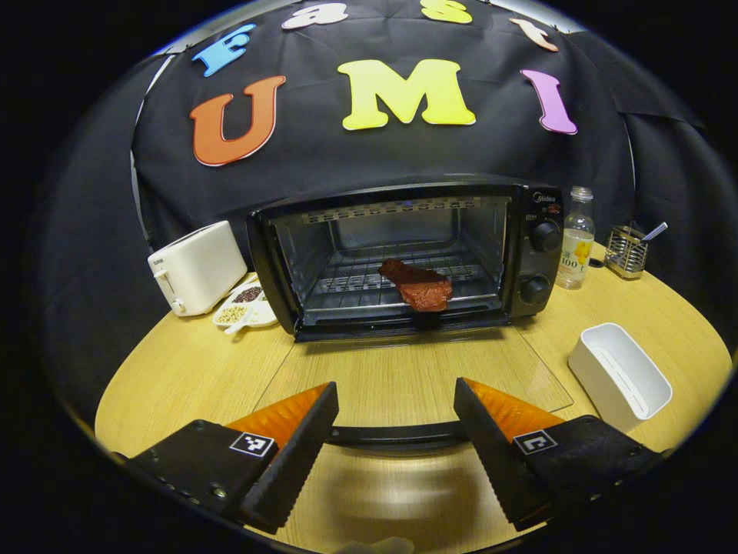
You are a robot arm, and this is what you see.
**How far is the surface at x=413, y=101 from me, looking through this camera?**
45.7 cm

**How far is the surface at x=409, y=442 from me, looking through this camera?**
13.7 cm

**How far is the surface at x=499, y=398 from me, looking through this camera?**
10.0 cm

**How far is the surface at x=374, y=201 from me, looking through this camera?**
20.8 cm

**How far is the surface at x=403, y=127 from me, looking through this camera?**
48.5 cm

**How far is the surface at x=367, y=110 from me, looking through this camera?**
47.3 cm

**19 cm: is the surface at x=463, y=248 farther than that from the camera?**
yes

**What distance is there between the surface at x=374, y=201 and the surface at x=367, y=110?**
47.1 cm

